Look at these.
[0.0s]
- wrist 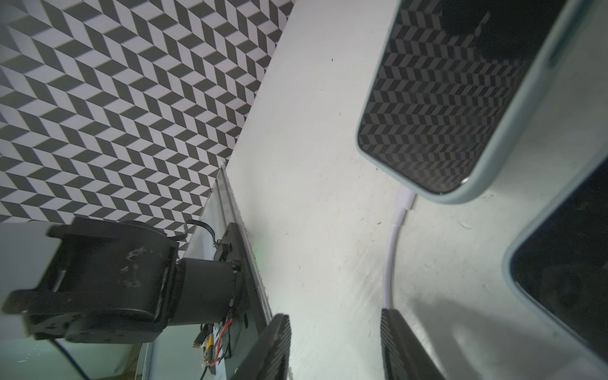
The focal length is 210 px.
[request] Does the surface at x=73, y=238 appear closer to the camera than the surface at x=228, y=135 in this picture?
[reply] yes
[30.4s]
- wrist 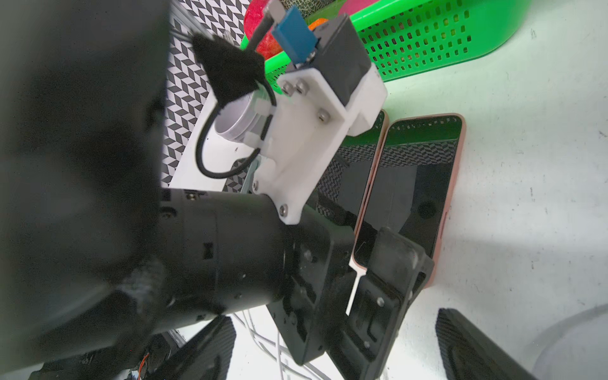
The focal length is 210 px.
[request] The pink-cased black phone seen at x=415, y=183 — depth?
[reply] 7.3 inches
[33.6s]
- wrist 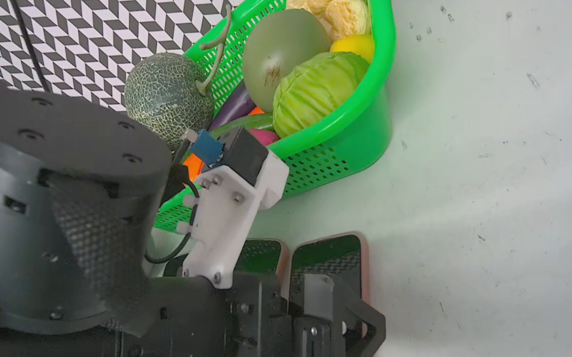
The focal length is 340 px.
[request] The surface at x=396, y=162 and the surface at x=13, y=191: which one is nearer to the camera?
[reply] the surface at x=13, y=191
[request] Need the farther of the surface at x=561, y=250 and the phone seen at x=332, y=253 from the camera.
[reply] the phone seen at x=332, y=253
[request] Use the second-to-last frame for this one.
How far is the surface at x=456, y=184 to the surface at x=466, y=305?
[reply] 3.3 inches
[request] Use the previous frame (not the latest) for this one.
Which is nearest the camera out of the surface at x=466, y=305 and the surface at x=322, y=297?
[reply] the surface at x=322, y=297
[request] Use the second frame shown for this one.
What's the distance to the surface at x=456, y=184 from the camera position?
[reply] 6.9 inches
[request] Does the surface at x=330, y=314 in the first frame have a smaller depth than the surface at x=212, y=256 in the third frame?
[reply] yes
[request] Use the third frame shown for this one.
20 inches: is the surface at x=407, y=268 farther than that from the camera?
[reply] no
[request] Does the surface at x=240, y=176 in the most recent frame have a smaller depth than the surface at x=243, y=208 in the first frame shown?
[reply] yes
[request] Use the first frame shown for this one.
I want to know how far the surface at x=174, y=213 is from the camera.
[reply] 18.4 inches
